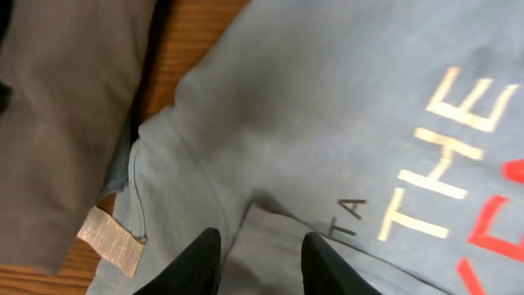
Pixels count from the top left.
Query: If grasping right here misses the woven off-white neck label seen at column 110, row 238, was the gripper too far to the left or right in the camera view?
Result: right
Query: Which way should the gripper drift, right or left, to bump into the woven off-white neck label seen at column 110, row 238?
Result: left
